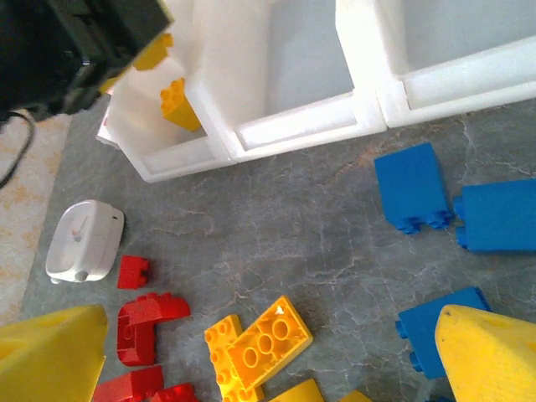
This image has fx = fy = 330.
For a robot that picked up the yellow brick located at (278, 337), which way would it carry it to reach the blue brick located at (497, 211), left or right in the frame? Right
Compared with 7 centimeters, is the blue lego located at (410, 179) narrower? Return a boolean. True
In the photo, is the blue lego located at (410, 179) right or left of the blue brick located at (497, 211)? Left
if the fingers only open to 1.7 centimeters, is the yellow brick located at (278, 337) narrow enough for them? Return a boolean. False
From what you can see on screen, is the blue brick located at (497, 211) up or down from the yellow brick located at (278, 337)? Up
